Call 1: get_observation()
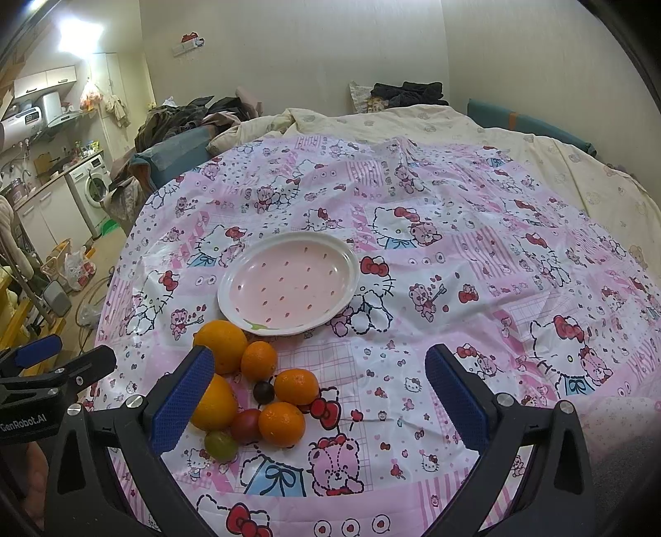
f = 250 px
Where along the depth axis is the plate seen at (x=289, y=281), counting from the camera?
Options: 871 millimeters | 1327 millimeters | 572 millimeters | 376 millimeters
376 millimeters
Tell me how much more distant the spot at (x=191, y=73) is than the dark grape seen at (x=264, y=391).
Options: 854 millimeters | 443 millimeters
854 millimeters
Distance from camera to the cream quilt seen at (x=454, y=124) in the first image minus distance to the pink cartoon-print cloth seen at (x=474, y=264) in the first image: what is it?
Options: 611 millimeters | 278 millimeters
611 millimeters
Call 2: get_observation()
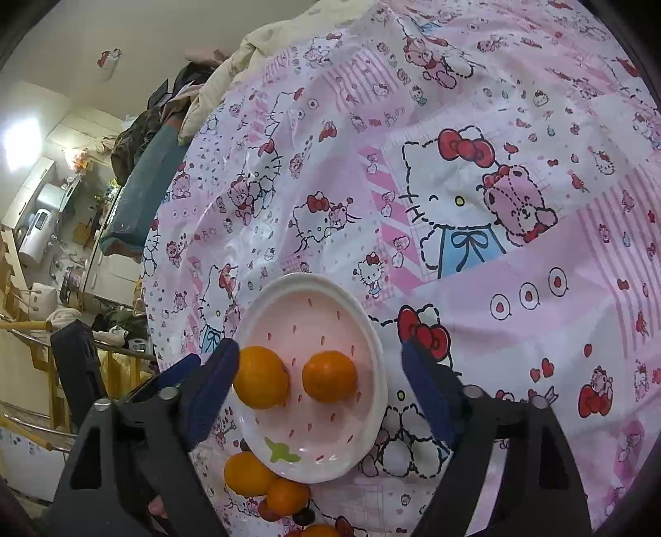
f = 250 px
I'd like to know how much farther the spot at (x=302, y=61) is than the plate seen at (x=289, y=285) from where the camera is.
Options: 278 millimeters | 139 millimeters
139 millimeters
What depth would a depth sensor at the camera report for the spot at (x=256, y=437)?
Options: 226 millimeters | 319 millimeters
226 millimeters
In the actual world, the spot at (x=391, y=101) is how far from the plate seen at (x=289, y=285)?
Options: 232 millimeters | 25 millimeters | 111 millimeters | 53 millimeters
232 millimeters
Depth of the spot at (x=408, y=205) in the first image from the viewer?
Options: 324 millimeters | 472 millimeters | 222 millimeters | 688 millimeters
472 millimeters
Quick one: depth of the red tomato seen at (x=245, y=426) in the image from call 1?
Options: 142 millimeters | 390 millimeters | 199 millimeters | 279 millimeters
199 millimeters
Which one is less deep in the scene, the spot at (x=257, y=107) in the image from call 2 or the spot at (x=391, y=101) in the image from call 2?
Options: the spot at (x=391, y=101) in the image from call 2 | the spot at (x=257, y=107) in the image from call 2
the spot at (x=391, y=101) in the image from call 2
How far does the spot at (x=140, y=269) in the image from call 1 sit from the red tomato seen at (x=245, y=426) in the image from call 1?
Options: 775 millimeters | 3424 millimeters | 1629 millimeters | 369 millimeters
369 millimeters
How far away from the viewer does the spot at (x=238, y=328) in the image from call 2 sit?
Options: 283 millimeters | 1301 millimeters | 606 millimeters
283 millimeters
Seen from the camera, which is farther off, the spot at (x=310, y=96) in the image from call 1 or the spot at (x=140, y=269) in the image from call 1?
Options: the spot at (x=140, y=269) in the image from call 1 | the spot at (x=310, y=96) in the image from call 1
the spot at (x=310, y=96) in the image from call 1
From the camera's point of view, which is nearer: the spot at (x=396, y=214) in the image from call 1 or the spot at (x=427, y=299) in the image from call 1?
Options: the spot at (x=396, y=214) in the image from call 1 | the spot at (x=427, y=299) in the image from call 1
the spot at (x=427, y=299) in the image from call 1
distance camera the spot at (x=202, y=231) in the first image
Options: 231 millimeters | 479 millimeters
479 millimeters
